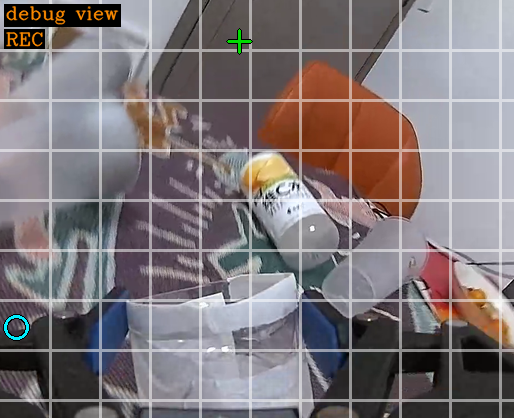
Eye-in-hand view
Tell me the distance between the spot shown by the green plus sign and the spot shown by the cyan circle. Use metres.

1.68

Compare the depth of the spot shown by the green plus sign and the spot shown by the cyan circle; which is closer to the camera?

spot shown by the cyan circle

